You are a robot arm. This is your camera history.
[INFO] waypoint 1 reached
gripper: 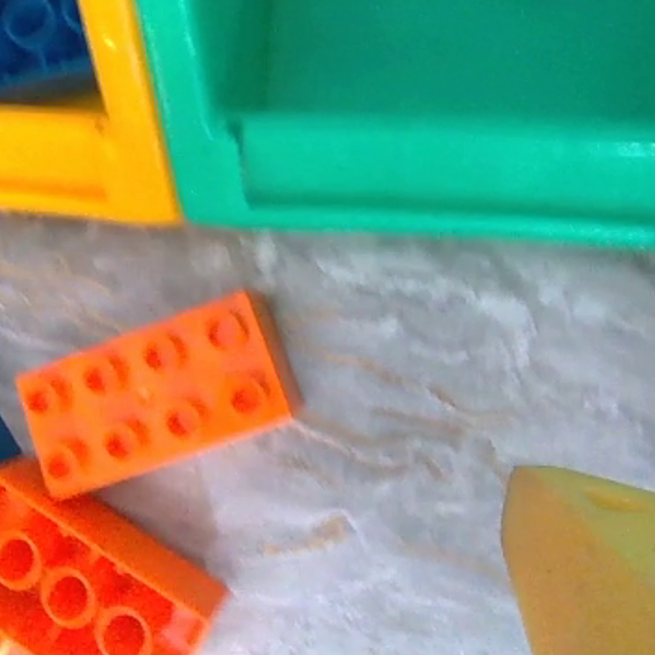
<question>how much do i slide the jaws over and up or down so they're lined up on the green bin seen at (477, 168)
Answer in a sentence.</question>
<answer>For a straight-on approach to the green bin seen at (477, 168), shift the end effector 4.5 cm right and 2.4 cm up.</answer>
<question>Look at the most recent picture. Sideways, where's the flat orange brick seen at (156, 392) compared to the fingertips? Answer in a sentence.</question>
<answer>With respect to the gripper tips, the lateral displacement of the flat orange brick seen at (156, 392) is 2.0 cm left.</answer>
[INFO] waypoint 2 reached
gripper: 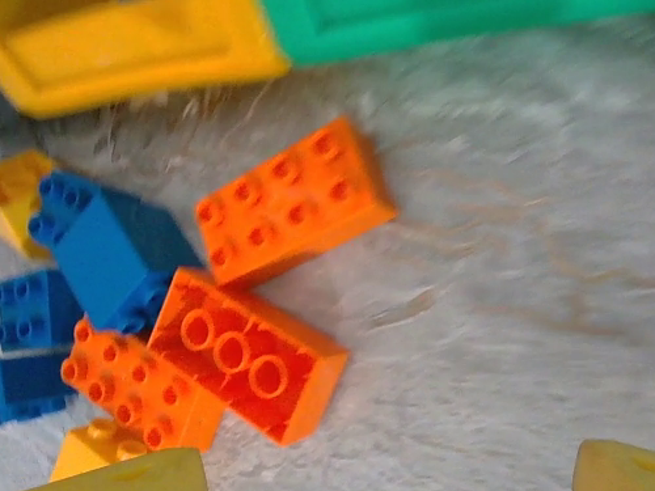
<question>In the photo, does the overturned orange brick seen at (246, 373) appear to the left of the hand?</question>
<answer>yep</answer>
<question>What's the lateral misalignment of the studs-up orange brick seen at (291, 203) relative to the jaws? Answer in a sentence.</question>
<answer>Seen from the wrist camera, the studs-up orange brick seen at (291, 203) is offset from the fingertips by 3.0 cm left.</answer>
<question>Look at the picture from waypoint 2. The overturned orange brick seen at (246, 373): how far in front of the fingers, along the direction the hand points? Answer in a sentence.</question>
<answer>The forward distance from the fingertips along the approach axis to the overturned orange brick seen at (246, 373) is 7.0 cm.</answer>
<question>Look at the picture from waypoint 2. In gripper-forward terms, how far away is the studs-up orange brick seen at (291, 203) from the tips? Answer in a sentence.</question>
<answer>The forward offset of the studs-up orange brick seen at (291, 203) from the gripper's fingertips along the gripper's axis is 8.7 cm.</answer>
